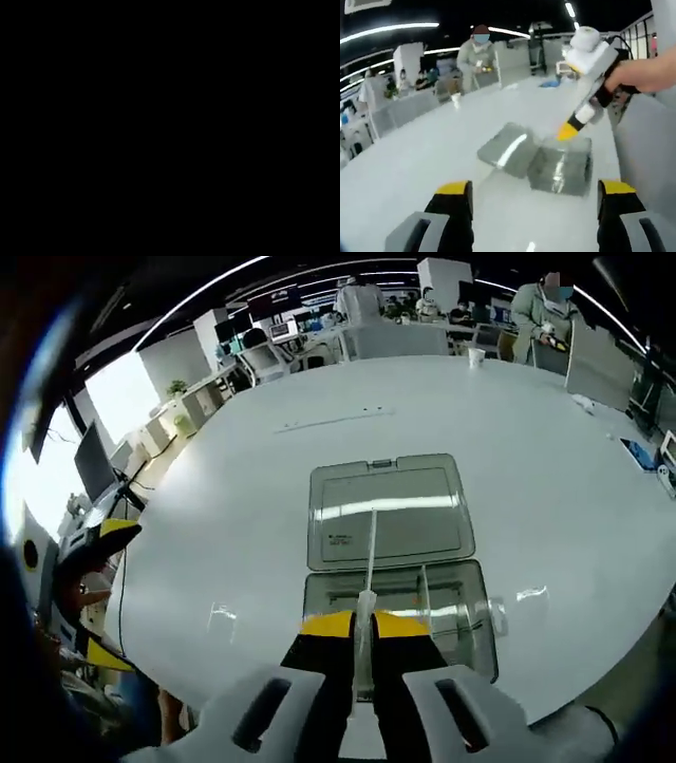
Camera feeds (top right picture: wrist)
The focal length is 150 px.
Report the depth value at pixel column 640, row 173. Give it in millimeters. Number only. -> 206
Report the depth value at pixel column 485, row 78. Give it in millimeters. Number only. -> 1688
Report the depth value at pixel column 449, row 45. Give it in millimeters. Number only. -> 4076
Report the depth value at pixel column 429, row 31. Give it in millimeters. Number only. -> 3551
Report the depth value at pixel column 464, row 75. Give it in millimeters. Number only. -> 1705
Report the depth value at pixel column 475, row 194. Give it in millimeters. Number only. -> 307
